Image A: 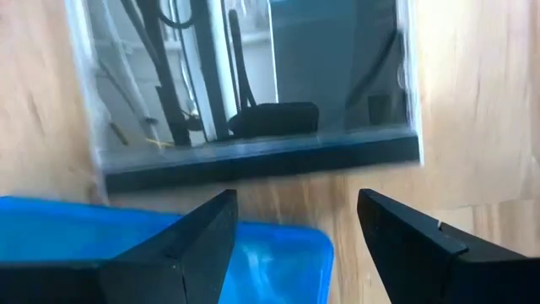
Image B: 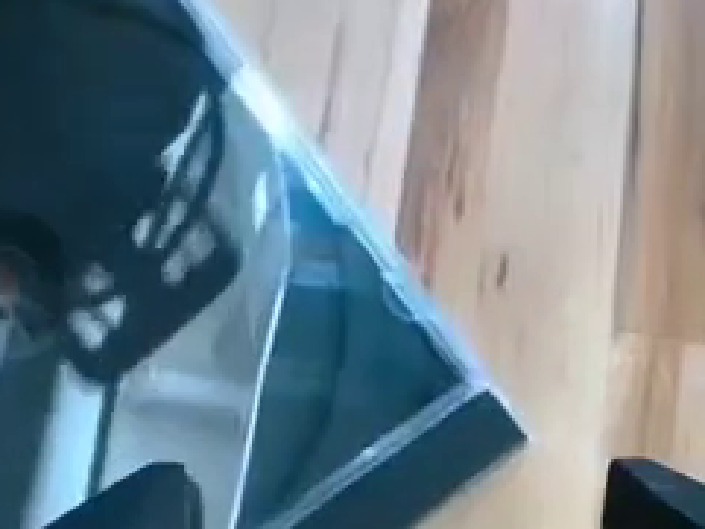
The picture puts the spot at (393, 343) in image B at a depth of 173 mm.
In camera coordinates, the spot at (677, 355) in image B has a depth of 181 mm.
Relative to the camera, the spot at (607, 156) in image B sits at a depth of 195 mm.
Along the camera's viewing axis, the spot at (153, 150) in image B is 181 mm out.
